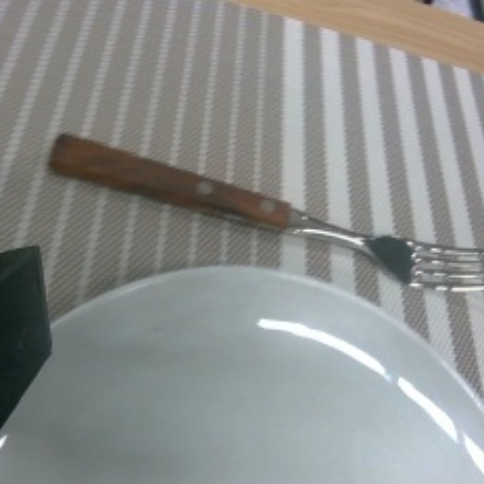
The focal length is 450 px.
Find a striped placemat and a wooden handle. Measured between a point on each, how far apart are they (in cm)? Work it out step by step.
Striped placemat: pixel (345, 126), depth ≈ 23.6 cm
Wooden handle: pixel (84, 161), depth ≈ 18.1 cm
Gap in the image plane ≈ 12.2 cm
Depth gap = 23.6 - 18.1 = 5.5 cm
Distance = √(gap in the image plane² + depth gap²) = √(12.2² + 5.5²) = 13.4 cm
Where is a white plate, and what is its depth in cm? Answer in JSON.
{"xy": [234, 384], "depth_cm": 15.7}
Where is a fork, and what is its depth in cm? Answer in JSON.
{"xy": [434, 265], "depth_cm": 20.8}
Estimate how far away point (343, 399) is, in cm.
16.4
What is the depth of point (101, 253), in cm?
17.4
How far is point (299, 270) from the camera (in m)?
0.192
